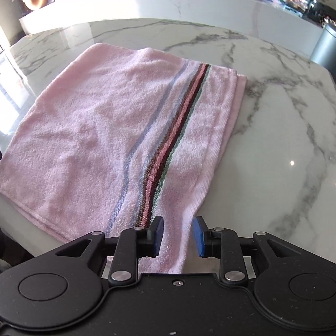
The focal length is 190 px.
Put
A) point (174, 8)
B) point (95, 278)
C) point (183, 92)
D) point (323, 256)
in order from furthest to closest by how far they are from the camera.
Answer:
point (174, 8)
point (183, 92)
point (323, 256)
point (95, 278)

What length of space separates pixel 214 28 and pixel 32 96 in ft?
1.229

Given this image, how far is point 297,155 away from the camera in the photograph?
196mm

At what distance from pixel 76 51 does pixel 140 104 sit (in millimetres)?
226

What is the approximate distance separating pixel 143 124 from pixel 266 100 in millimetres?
170

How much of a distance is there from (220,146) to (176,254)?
0.391 ft

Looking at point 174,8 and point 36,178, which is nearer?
point 36,178

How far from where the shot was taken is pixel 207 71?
0.256 m

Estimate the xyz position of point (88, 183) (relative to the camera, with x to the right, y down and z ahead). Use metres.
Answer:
(-0.082, 0.015, 0.189)

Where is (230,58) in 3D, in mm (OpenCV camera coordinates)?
(102, -183, 273)

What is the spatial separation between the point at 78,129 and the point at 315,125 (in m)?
0.322

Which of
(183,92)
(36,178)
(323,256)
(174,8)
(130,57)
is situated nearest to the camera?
(323,256)

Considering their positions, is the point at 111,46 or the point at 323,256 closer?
the point at 323,256

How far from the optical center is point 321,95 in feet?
0.802

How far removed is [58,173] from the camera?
196mm

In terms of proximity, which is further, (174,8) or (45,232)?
(174,8)

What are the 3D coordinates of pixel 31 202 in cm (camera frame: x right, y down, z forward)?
(-16.2, 3.9, 18.6)

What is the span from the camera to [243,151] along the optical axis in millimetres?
199

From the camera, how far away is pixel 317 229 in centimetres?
15.7

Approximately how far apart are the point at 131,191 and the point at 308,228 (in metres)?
0.189

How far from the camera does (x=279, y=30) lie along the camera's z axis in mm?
903

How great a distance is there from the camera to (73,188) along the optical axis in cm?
18.8

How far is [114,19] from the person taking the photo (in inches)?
14.40
